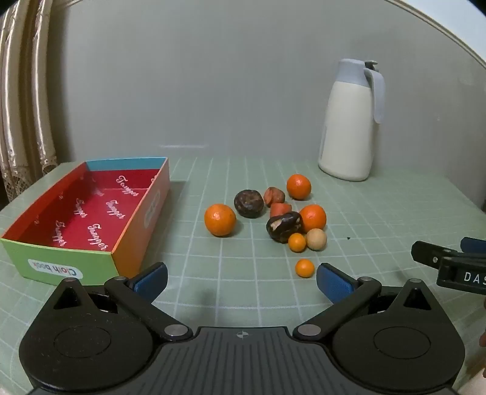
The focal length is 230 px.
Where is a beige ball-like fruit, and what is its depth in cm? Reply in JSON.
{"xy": [316, 238], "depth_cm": 24.7}
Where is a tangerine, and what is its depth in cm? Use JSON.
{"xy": [220, 218], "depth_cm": 25.7}
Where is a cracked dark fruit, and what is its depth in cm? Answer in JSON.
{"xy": [248, 200], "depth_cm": 30.9}
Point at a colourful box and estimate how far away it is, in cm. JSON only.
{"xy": [88, 229], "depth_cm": 25.6}
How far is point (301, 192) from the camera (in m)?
0.349
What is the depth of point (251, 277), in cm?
22.0
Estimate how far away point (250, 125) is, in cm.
52.7
